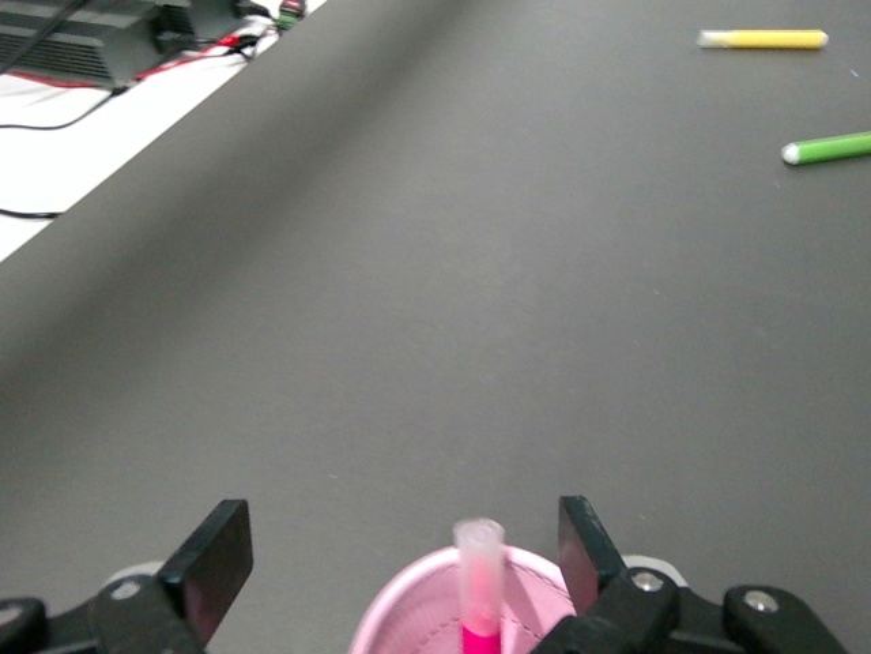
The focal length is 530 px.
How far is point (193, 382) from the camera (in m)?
0.352
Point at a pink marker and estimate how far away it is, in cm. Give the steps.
Position in the image: (479, 537)
Edges: (460, 585), (502, 585)
Apparent size = 502 - 460 = 42 px
Physical size ≈ 1.5 cm
Distance from the camera = focal length * physical size / apparent size = 530 * 1.5 / 42 = 18.9 cm
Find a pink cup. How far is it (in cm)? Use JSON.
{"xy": [413, 619], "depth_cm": 18.5}
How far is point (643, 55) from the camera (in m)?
0.611
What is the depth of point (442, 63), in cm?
62.5
